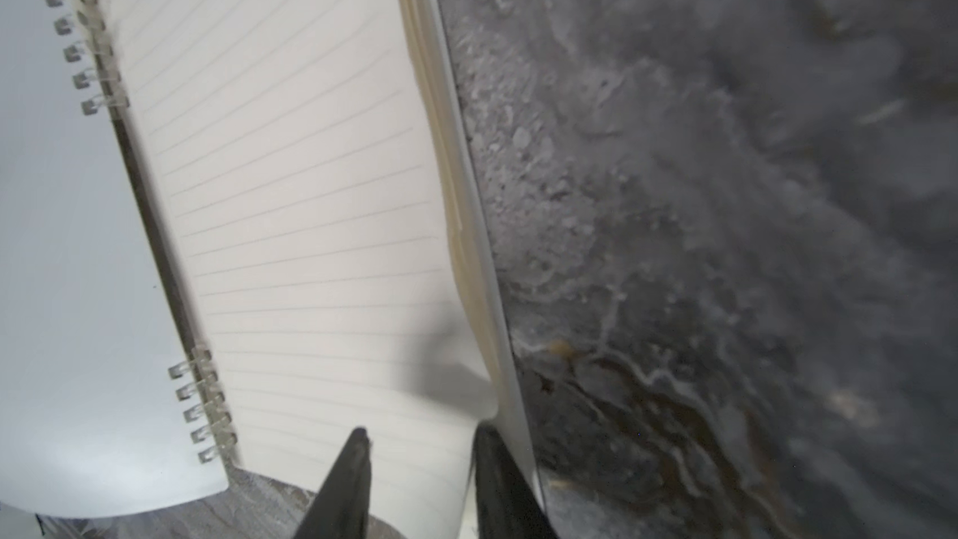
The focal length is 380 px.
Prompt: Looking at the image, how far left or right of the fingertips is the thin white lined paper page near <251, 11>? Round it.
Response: Left by 5 centimeters.

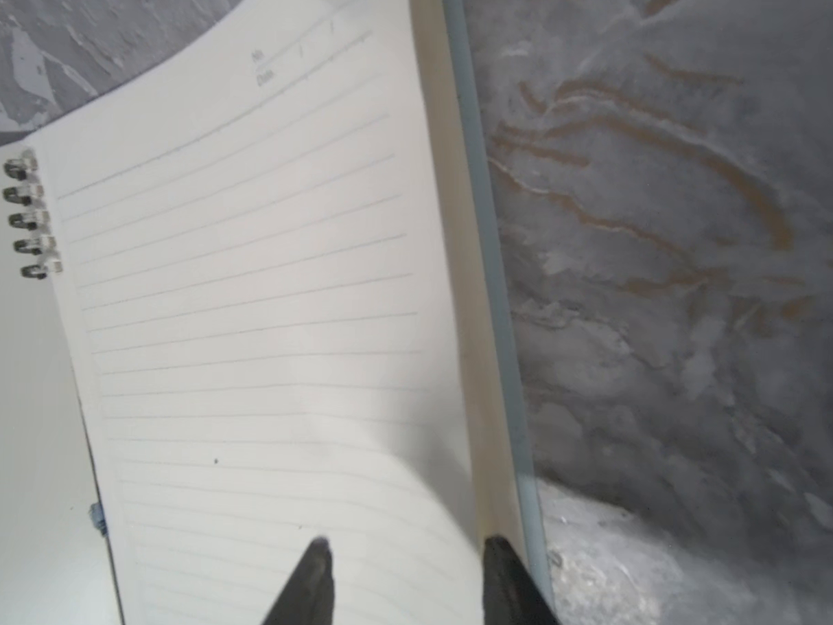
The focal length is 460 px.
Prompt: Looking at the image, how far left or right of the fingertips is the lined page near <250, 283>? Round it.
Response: Left by 5 centimeters.

